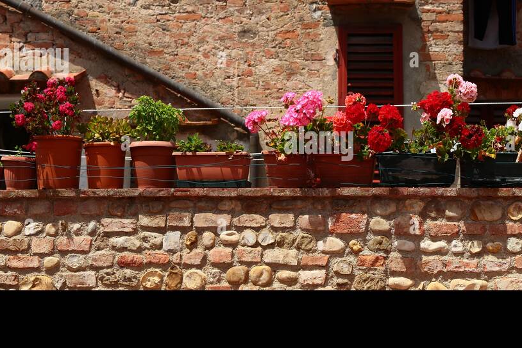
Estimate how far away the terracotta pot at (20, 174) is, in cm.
673.0
